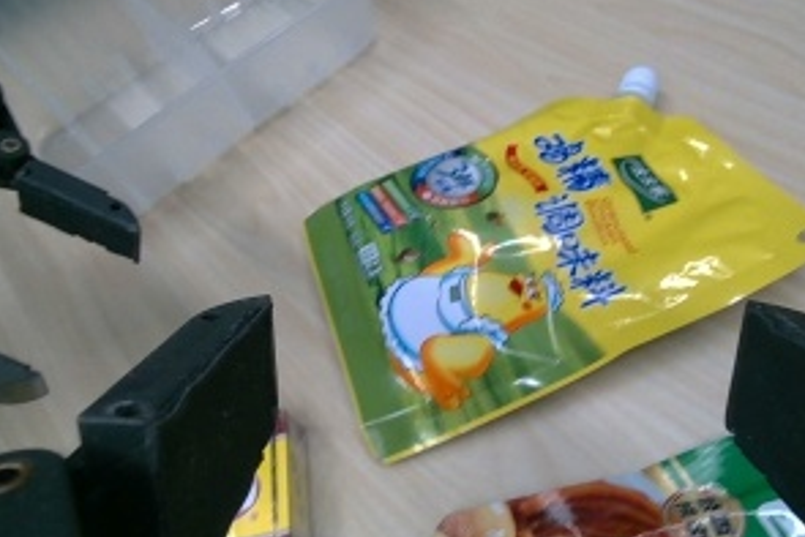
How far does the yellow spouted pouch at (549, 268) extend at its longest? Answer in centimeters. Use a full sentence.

At its longest, the yellow spouted pouch at (549, 268) measures roughly 19.9cm.

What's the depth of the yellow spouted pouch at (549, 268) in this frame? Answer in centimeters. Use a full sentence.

Seen from the camera, the yellow spouted pouch at (549, 268) lies at a depth of 25.6cm.

